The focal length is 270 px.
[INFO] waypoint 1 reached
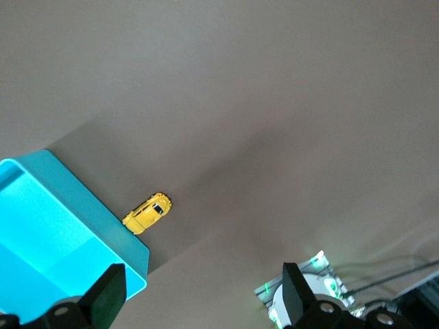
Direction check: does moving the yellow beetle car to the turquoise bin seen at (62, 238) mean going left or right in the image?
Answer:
left
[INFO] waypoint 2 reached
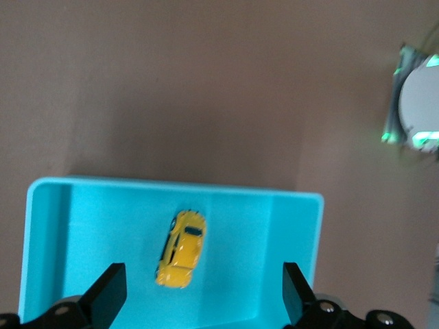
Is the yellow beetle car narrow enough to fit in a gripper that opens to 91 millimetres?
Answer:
yes
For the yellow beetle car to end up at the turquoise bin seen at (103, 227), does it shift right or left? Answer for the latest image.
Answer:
left
